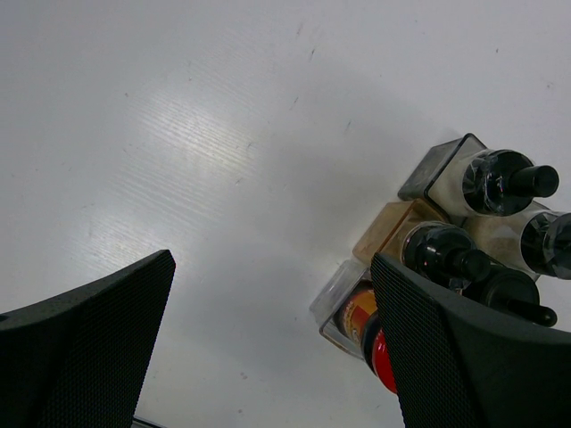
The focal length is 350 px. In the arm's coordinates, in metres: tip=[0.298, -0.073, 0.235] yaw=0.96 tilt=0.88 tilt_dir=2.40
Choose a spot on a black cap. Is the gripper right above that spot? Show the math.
Black cap: at (538, 182)
Spot straight below the gripper: (245, 230)
Error right in the picture ≈ 0.211 m
Error up in the picture ≈ 0.045 m
Picture right, in the arm's axes = (cos(yaw), sin(yaw)) = (cos(0.96), sin(0.96)) = (0.574, 0.819)
Picture up, in the arm's axes = (-sin(yaw), cos(yaw)) = (-0.819, 0.574)
Move = error right × picture right + error up × picture up = 0.211 × (0.574, 0.819) + 0.045 × (-0.819, 0.574) = (0.084, 0.199) m
Target = tip + move = (0.298, -0.073) + (0.084, 0.199) = (0.382, 0.126) m
Length of the move = √(0.084² + 0.199²) = 0.216 m
Lined up (within 0.02 m)? 0.216 ≥ 0.02, so no
